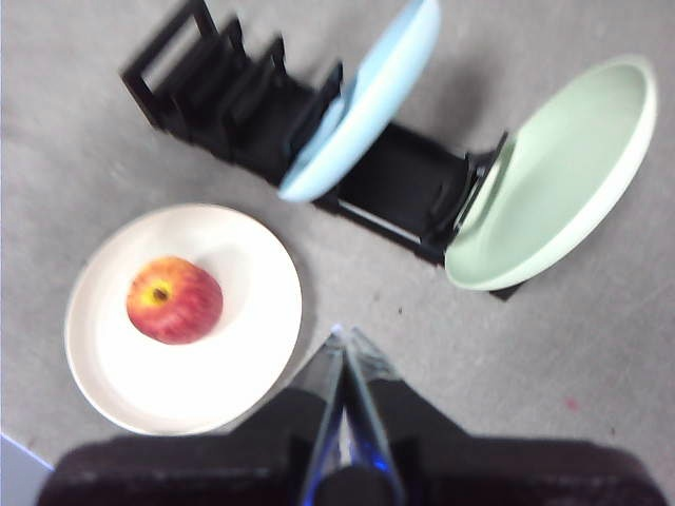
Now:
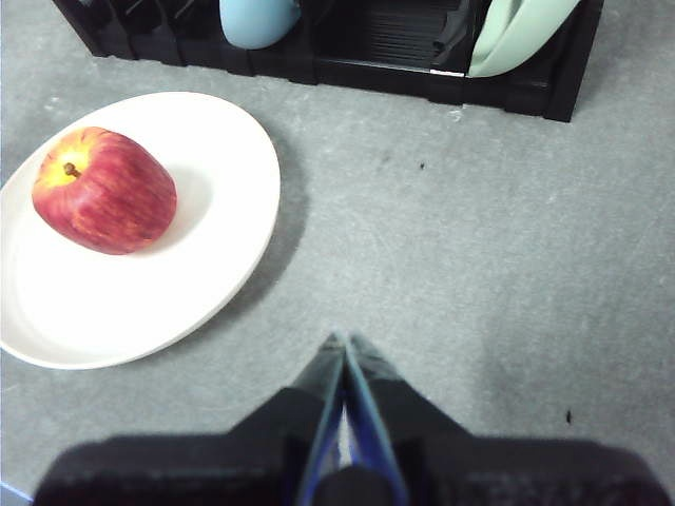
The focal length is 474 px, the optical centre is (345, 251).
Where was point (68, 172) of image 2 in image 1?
[156, 297]
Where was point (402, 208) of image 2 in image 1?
[380, 343]
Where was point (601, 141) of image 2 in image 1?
[522, 323]
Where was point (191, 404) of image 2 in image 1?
hidden
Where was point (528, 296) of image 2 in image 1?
hidden
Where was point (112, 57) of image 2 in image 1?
[169, 135]
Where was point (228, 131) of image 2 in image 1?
[265, 253]
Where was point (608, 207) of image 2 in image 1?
[512, 376]
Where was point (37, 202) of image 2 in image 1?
[131, 316]
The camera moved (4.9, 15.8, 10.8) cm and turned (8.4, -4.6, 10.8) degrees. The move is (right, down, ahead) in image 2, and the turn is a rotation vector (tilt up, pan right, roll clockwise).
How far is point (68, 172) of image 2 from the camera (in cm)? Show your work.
In image 1: (156, 297)
Lens distortion: small
Corrected for the turn = (156, 297) rotated by (-8.4, 4.6, -10.8) degrees = (212, 398)
Parallax in y = 398 - 172 = 226 px
Pixels from centre = 398 - 251 = 147 px
Depth = (focal length × move down - pixels from centre × move ahead) / parallax = (474 × 15.8 - 147 × 10.8) / 226 = (7489.2 - 1587.6) / 226 = 5901.6 / 226 = 26.1 cm
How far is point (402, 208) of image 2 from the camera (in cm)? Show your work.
In image 1: (380, 343)
Lens distortion: small
Corrected for the turn = (380, 343) rotated by (-8.4, 4.6, -10.8) degrees = (445, 406)
Parallax in y = 406 - 208 = 198 px
Pixels from centre = 406 - 251 = 155 px
Depth = (focal length × move down - pixels from centre × move ahead) / parallax = (474 × 15.8 - 155 × 10.8) / 198 = (7489.2 - 1674) / 198 = 5815.2 / 198 = 29.4 cm
